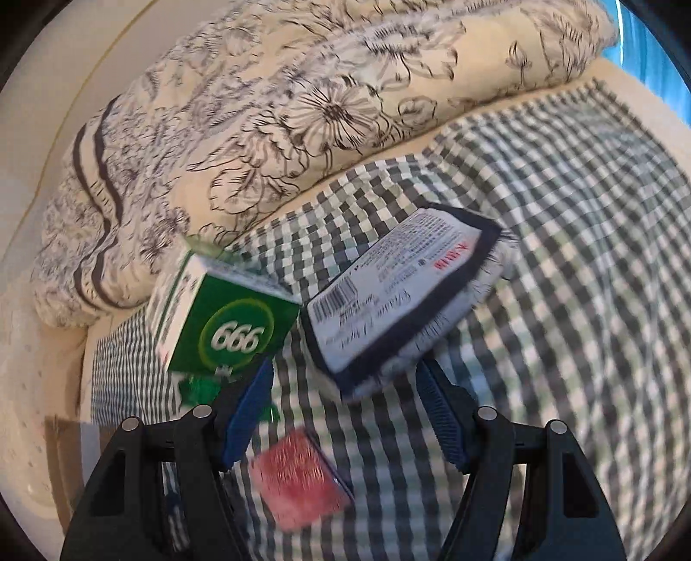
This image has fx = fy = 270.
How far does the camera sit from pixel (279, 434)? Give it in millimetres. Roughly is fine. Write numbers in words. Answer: One hundred seventy-eight millimetres.
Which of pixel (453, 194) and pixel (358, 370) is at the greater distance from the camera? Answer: Pixel (453, 194).
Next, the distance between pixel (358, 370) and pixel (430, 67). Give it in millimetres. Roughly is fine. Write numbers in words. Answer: Two hundred fifty millimetres.
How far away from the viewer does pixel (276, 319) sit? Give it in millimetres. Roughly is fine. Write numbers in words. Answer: One hundred ninety-one millimetres.
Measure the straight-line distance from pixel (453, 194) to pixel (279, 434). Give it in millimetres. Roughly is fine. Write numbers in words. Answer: Two hundred twenty-two millimetres.
